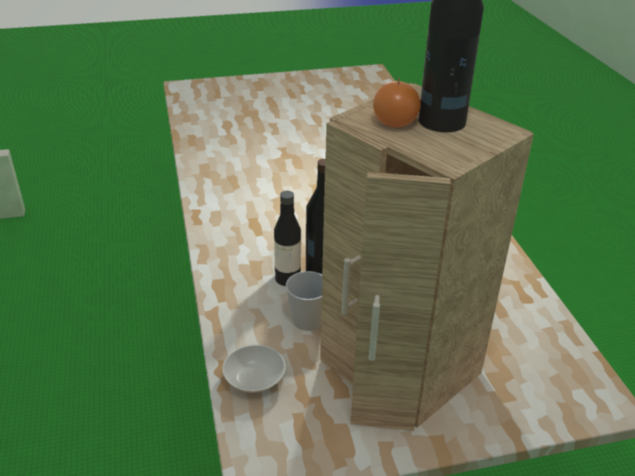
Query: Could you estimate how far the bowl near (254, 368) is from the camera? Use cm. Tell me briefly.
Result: I'd say 144 cm.
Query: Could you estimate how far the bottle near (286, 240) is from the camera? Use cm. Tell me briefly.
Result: I'd say 158 cm.
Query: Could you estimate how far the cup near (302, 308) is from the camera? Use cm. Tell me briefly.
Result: I'd say 149 cm.
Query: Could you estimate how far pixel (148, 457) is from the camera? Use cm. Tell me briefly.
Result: I'd say 233 cm.
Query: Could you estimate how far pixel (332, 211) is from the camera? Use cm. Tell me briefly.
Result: I'd say 123 cm.
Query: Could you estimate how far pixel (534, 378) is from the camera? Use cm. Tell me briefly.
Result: I'd say 144 cm.
